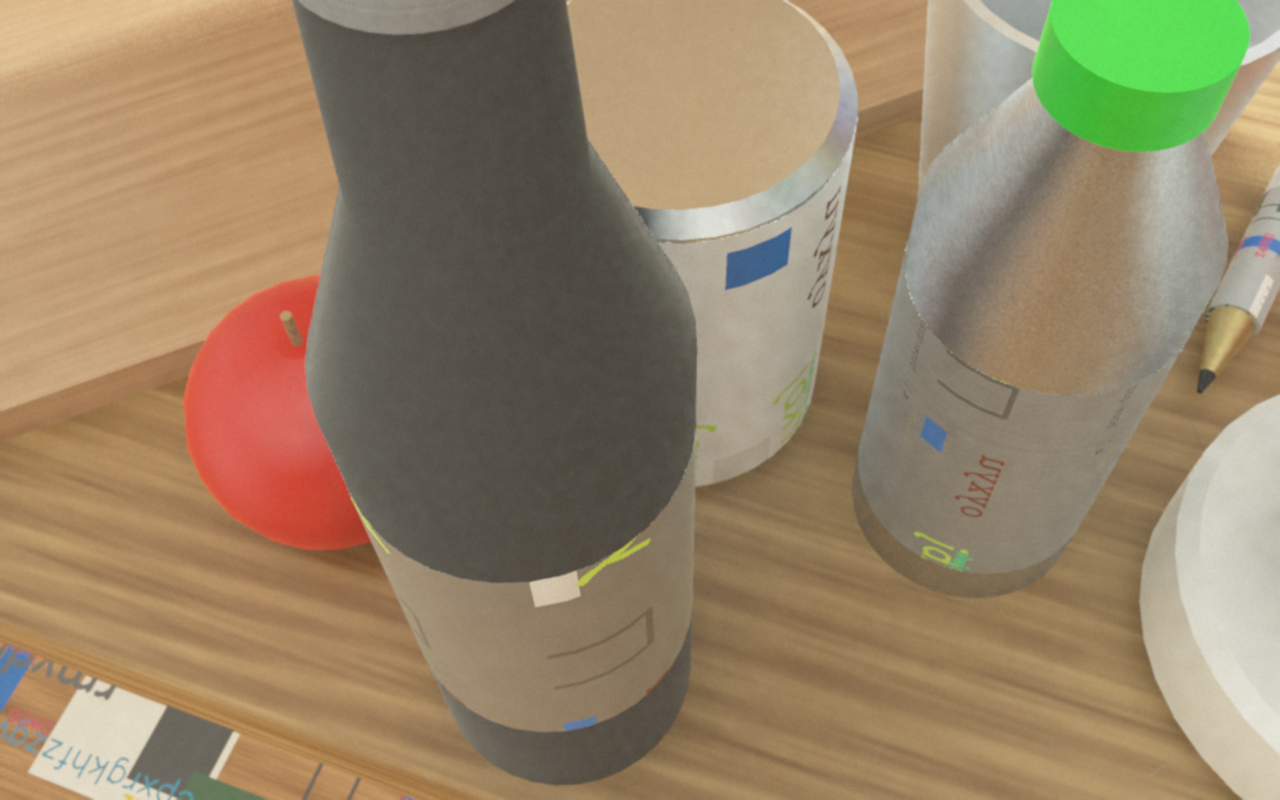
How far is the spot at (613, 274) from me, looking through this camera?
=> 17.5cm
In three-dimensional space, how far apart are the bottle at (1047, 293) and the spot at (1263, 625)?
=> 10.8cm
Depth of the bottle at (1047, 293) from the viewer?
=> 22.8cm
For this image, determine the depth of the spot at (911, 435).
=> 28.3cm
What is the depth value of the spot at (1263, 625)?
=> 28.4cm
Where along the depth axis is the spot at (610, 90), counting from the camera?
=> 26.8cm
Of the two, the spot at (537, 519) and the spot at (570, 198), which one is farther back?
=> the spot at (537, 519)
